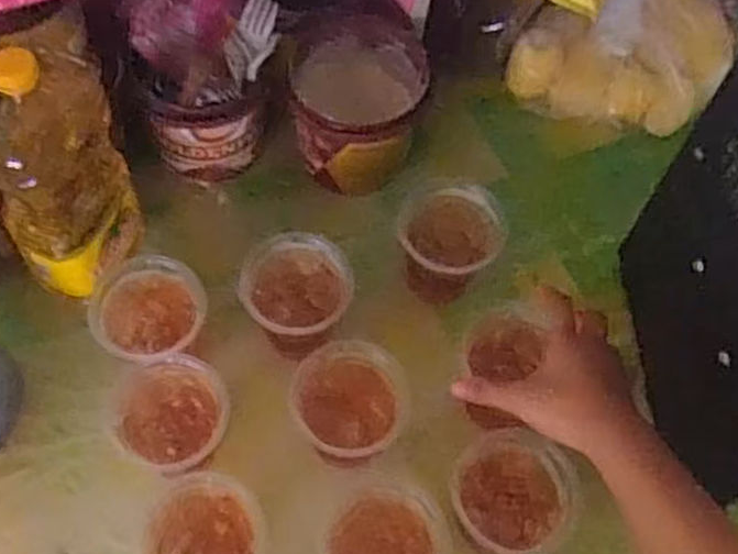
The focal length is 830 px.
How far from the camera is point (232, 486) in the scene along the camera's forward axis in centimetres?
59.2

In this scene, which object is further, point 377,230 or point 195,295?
point 377,230

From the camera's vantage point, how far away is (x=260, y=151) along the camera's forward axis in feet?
2.765

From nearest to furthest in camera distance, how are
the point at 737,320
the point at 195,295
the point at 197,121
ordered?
1. the point at 737,320
2. the point at 195,295
3. the point at 197,121

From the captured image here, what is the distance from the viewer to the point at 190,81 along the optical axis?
2.303 ft

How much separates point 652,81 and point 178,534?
0.636m

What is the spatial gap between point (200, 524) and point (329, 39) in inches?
17.80

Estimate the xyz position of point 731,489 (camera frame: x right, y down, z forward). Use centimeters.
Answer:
(24.8, 14.6, 58.7)

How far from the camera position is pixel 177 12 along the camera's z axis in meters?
0.725

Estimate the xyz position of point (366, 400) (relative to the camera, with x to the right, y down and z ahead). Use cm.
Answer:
(-0.2, 9.3, 63.1)

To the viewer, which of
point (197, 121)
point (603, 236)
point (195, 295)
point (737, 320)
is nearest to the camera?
point (737, 320)

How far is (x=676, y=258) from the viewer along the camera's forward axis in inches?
26.32

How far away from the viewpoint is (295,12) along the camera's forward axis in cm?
76.9

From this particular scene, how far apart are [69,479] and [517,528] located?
0.357 m

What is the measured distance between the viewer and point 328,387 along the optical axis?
636 mm

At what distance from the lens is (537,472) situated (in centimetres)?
62.2

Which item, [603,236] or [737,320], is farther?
[603,236]

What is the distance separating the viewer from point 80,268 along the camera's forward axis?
68.9 centimetres

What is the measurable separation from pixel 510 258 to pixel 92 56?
0.422 m

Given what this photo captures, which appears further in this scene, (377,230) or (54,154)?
(377,230)

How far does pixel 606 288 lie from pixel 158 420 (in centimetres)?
42.5

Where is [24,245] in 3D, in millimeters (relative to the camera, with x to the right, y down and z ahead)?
(-279, -25, 662)

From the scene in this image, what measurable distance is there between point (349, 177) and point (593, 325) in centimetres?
27.3
